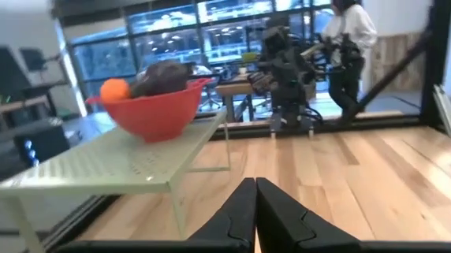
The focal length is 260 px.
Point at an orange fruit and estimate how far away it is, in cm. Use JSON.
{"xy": [115, 89], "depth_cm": 35.0}
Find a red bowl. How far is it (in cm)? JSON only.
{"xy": [155, 117], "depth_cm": 35.3}
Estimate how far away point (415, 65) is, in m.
0.634
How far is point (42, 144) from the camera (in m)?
3.096
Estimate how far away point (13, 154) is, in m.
3.474
